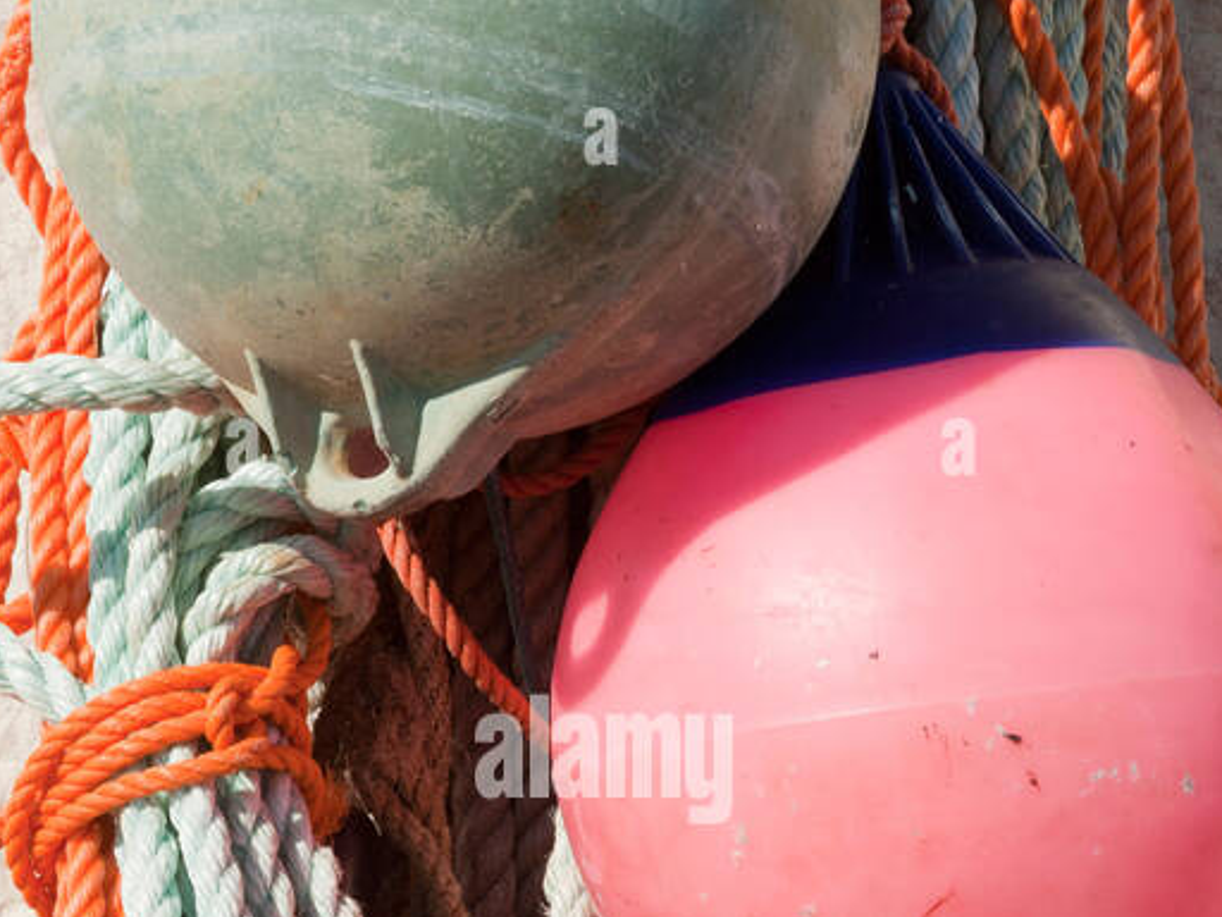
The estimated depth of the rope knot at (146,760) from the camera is 0.97 meters.
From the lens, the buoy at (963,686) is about 0.87 meters away.
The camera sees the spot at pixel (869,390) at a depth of 0.91 meters.
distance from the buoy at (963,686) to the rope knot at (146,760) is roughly 0.23 meters
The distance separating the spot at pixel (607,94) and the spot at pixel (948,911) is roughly 0.21 meters.
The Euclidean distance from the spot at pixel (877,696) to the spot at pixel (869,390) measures 0.09 meters.
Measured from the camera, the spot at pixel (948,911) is 0.88 meters away.
